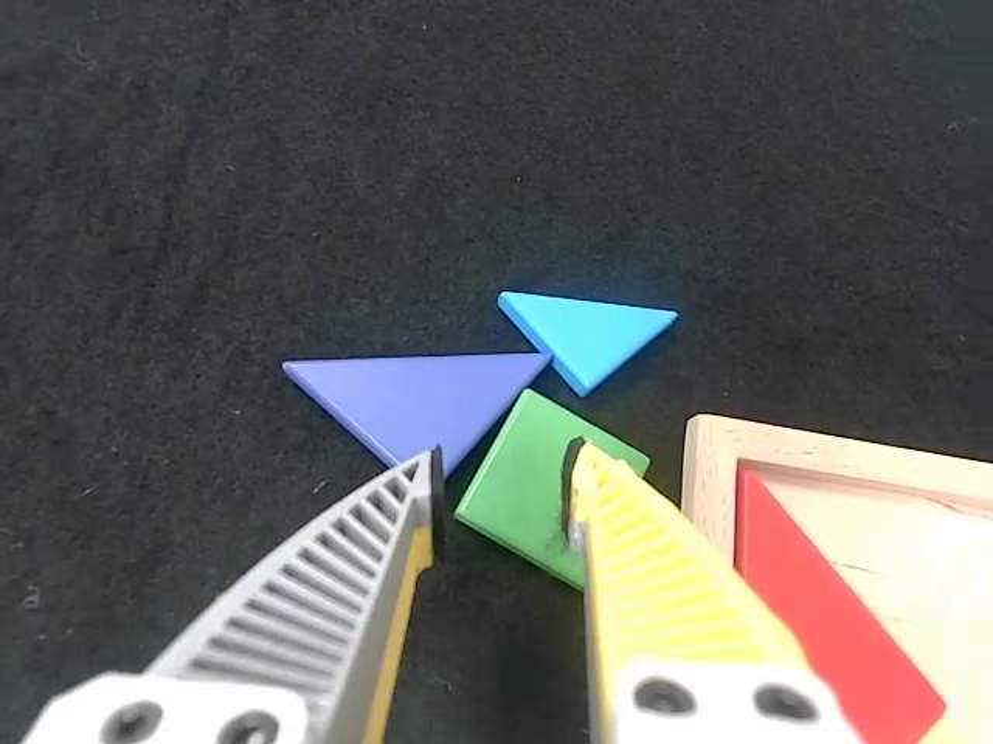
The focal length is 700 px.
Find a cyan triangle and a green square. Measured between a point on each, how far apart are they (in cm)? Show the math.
Cyan triangle: pixel (598, 330), depth: about 18.3 cm
Green square: pixel (534, 440), depth: about 16.7 cm
Difference in the image plane: about 3.2 cm
Depth difference = 18.3 - 16.7 = 1.6 cm
Total distance = sqrt(difference in the image plane^2 + depth difference^2) = sqrt(3.2^2 + 1.6^2) = 3.6 cm
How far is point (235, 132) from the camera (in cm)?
20.1
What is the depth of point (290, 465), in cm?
17.0
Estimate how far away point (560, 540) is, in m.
0.160
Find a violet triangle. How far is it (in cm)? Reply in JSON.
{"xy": [419, 397], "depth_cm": 17.0}
